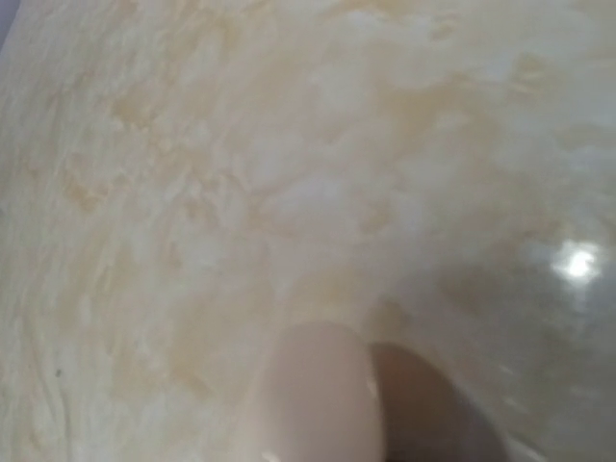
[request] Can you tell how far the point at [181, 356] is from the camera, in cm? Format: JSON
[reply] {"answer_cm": 15.8}
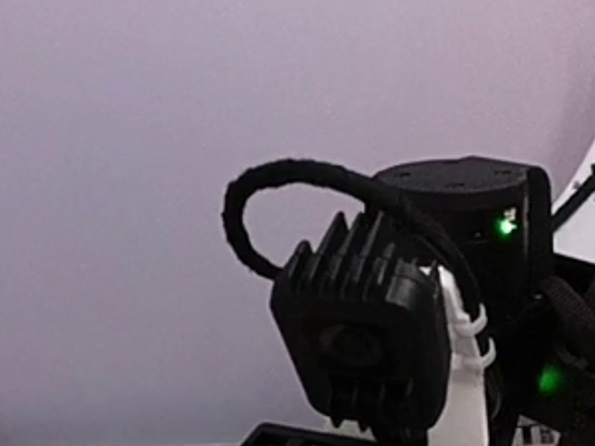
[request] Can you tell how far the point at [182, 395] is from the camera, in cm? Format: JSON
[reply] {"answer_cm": 74.9}
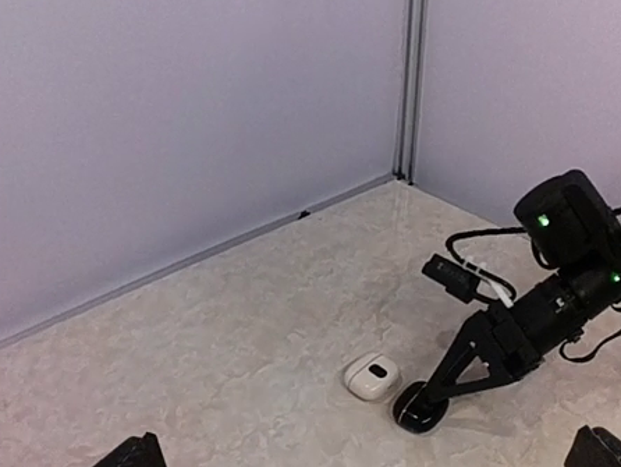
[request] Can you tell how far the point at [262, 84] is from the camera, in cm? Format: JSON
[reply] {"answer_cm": 67.2}
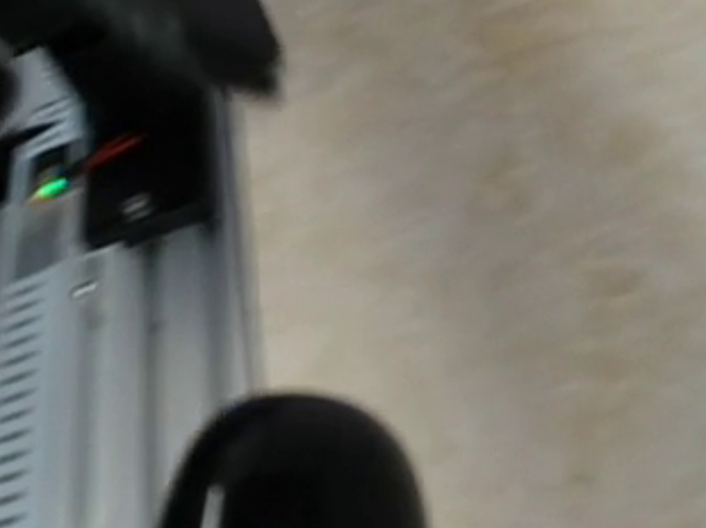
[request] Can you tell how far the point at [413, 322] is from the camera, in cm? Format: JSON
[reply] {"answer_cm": 44.4}
